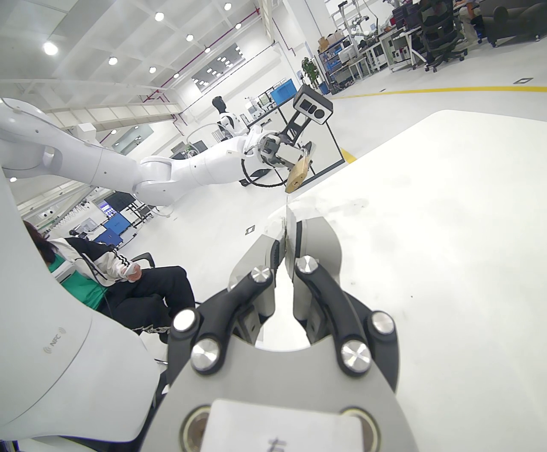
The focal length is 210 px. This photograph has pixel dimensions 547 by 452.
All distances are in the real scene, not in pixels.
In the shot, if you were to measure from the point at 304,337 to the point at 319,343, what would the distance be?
253mm

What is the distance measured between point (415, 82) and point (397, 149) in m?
3.624

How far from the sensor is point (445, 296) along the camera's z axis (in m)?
0.217

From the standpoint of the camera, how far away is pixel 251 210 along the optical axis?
105.04 inches

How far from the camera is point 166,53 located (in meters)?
4.442

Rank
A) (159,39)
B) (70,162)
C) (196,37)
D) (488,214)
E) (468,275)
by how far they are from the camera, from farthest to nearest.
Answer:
(196,37)
(159,39)
(70,162)
(488,214)
(468,275)

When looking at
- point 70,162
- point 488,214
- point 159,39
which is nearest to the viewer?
point 488,214

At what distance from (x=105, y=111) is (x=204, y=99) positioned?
234.0cm

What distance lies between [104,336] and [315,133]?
1965 mm

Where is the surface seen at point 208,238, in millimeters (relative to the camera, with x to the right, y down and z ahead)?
(-912, 274, 2652)

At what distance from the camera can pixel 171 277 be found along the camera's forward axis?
118.6cm

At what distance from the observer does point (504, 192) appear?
266 mm

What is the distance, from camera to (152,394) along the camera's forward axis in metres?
0.375

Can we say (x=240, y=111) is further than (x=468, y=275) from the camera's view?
Yes

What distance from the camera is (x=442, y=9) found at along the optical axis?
2.536 m

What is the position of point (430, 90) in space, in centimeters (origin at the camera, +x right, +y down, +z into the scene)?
(192.5, -161.1, 250.1)

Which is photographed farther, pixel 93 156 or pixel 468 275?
pixel 93 156

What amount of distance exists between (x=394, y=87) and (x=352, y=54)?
1.969 metres

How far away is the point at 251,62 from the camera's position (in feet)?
17.410

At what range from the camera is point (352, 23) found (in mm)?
4340

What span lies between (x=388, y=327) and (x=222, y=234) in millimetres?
2576

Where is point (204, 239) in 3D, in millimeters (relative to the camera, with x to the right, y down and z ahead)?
(-970, 289, 2684)

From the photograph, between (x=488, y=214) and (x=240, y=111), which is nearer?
(x=488, y=214)
